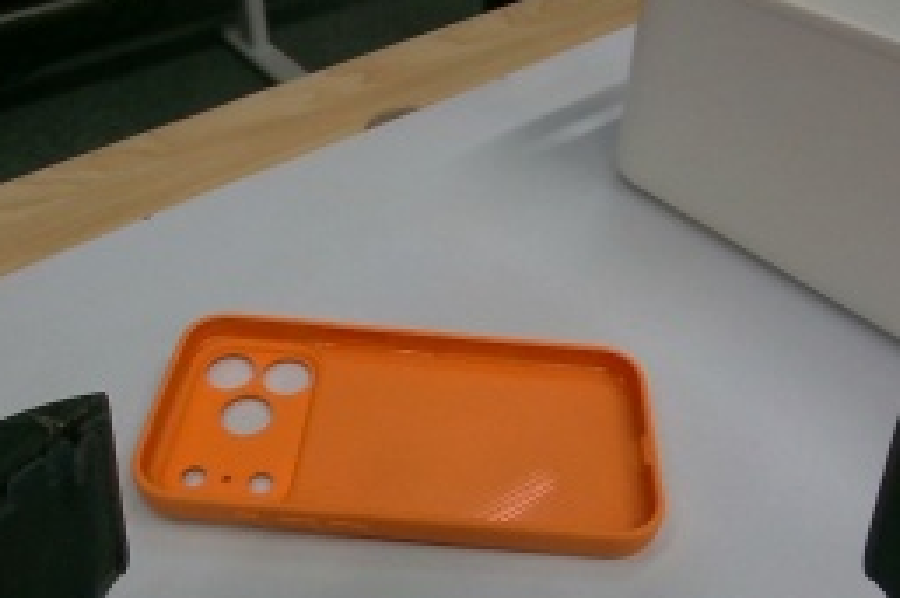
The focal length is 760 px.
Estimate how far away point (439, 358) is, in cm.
25.6
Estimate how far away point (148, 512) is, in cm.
21.8
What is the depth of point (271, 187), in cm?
32.4
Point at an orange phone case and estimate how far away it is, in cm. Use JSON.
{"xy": [334, 428], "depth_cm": 23.7}
